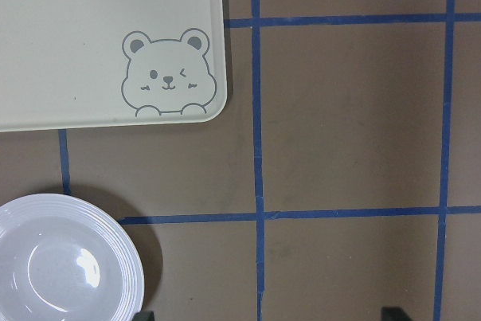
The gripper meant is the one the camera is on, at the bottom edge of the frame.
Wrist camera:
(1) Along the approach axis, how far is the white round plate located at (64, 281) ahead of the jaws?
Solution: 0.312 meters
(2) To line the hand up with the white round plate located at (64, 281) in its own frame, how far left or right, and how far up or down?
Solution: left: 0.240 meters / down: 0.098 meters
